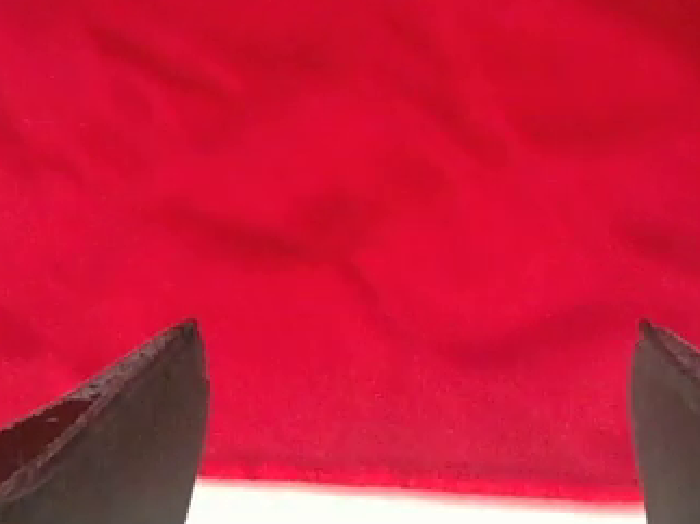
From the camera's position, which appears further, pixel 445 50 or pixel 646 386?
pixel 445 50

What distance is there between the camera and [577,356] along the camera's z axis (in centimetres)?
21.6

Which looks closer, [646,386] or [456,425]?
[646,386]

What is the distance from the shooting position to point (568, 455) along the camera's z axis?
23.0 centimetres

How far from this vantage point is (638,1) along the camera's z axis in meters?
0.17

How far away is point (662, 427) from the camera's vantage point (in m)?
0.13

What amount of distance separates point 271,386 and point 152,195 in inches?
2.40

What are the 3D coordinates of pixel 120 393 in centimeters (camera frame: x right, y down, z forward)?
(-2.7, 1.6, 11.4)

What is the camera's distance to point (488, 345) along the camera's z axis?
8.86 inches

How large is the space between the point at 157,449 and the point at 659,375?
7.0 cm

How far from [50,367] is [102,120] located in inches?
3.57

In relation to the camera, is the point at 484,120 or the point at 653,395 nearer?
the point at 653,395

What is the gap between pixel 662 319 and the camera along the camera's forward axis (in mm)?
203

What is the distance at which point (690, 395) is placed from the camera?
0.11 metres

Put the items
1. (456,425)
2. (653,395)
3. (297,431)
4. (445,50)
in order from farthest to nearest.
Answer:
(297,431) > (456,425) > (445,50) > (653,395)

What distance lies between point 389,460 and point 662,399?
0.14 meters

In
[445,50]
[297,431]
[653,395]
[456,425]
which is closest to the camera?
[653,395]

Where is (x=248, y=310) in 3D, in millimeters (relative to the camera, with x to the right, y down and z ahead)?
(-26, 13, 253)

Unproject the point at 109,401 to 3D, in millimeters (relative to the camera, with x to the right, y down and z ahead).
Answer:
(-27, 16, 110)

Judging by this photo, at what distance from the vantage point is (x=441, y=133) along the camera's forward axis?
205 millimetres

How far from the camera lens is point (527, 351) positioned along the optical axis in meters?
0.22

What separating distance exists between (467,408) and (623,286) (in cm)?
5.5

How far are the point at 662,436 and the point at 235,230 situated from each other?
0.454ft
